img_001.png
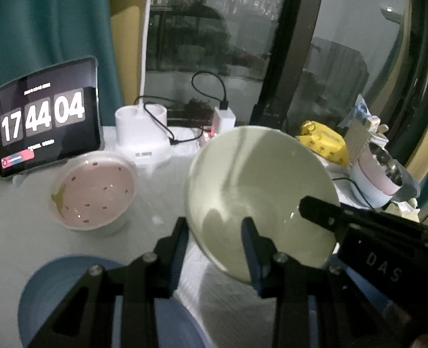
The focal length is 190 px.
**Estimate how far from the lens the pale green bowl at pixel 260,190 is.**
Approximately 17.9 cm

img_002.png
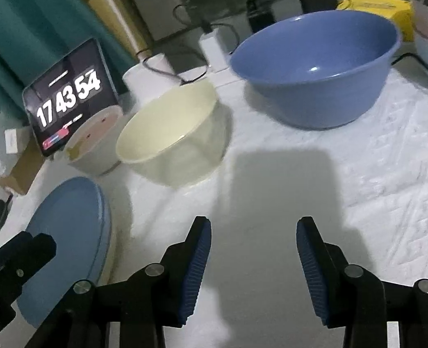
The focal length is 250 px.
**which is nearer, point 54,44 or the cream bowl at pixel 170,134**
The cream bowl at pixel 170,134

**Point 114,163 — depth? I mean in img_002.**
Approximately 34.6 cm

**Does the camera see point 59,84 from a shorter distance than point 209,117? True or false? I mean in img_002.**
False

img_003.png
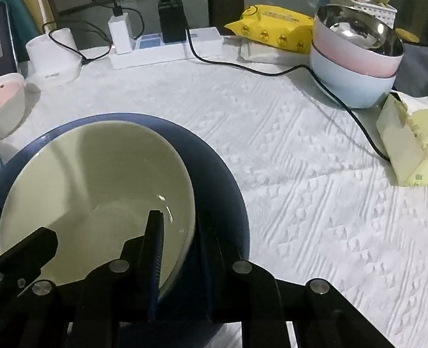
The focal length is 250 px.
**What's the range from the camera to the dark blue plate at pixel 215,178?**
Approximately 13.0 cm

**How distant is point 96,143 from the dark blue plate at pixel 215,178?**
Approximately 7.9 cm

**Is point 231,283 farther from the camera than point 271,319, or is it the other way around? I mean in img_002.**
Point 231,283

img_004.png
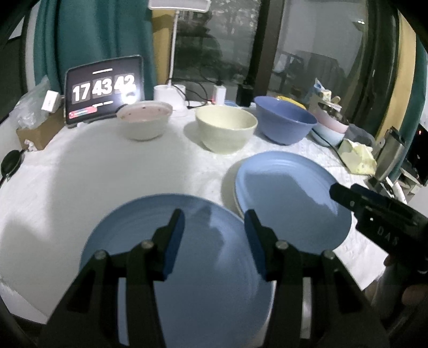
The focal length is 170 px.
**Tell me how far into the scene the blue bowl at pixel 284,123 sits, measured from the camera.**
Approximately 30.1 cm

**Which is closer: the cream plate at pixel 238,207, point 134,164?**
The cream plate at pixel 238,207

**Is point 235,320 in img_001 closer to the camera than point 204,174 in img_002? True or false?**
True

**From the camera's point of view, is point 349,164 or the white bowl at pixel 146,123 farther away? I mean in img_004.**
Point 349,164

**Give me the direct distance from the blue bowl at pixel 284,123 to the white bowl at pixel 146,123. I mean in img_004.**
Approximately 26.6 cm

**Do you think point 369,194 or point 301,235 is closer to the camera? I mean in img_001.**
Point 301,235

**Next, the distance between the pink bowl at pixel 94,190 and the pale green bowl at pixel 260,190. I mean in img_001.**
Approximately 22.1 cm

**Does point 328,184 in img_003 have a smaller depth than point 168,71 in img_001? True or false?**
True

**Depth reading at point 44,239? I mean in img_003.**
Approximately 10.6 cm

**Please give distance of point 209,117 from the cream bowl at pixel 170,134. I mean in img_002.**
Approximately 10.7 cm

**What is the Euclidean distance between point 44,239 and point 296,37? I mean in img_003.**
Approximately 38.0 cm

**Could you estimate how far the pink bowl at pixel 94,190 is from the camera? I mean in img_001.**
Approximately 22.4 cm

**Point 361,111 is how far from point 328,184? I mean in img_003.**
Approximately 13.4 cm

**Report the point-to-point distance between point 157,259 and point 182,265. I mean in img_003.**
Approximately 1.2 cm

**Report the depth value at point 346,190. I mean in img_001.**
Approximately 32.6 cm

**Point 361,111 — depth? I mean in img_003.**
Approximately 28.0 cm

